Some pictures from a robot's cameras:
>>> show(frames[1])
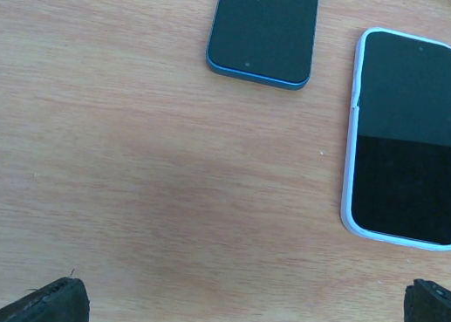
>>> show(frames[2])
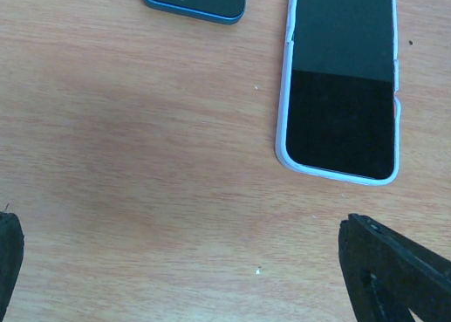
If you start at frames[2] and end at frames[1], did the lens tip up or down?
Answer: Up.
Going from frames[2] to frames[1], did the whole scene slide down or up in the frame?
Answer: Down.
